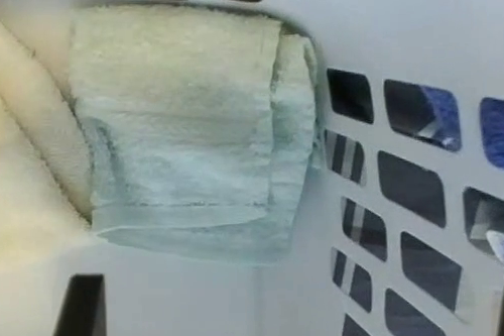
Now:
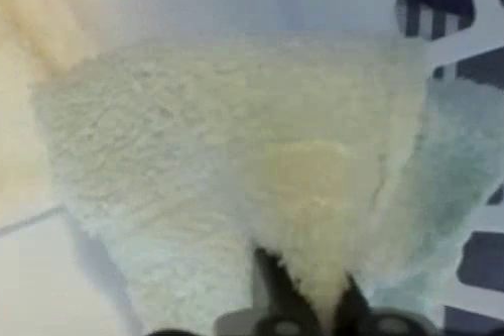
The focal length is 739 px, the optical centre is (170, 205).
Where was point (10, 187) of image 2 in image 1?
[15, 247]
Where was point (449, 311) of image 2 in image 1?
out of view
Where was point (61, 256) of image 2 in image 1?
[53, 286]
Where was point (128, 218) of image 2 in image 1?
out of view
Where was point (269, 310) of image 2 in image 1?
on the gripper
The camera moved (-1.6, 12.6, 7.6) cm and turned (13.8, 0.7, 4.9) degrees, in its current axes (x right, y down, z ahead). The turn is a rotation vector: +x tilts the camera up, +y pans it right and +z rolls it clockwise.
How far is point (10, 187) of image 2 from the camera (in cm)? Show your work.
Match in image 1: (15, 247)
Lens distortion: small
With the camera's turn undone = (15, 247) rotated by (-13.8, -0.7, -4.9) degrees = (10, 446)
Disparity in y = 446 - 187 = 259 px
Pixels from centre = 446 - 205 = 241 px
Depth = (focal length * move down - pixels from centre * move ahead) / disparity = (739 * 12.6 - 241 * 7.6) / 259 = (9311.4 - 1831.6) / 259 = 7479.8 / 259 = 28.9 cm
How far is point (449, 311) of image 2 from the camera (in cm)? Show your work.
Match in image 1: out of view, so can't triangulate
Depth by eye ~ 29.5 cm
